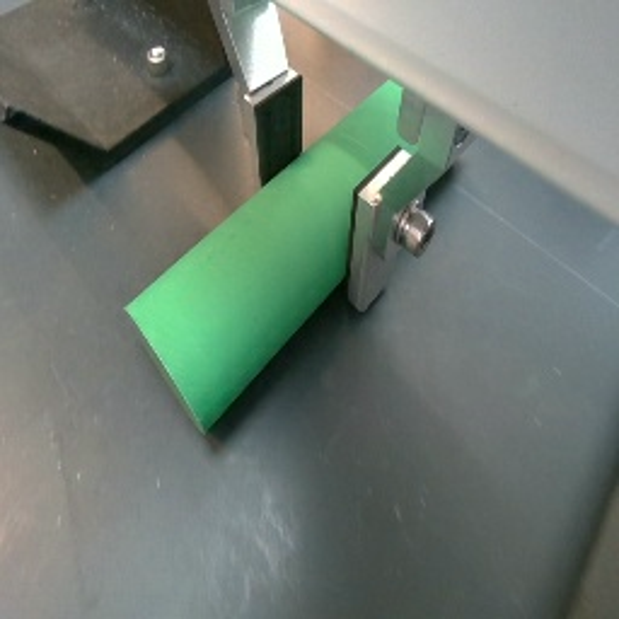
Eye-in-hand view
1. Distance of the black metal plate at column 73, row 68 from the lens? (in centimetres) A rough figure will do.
Approximately 19 centimeters.
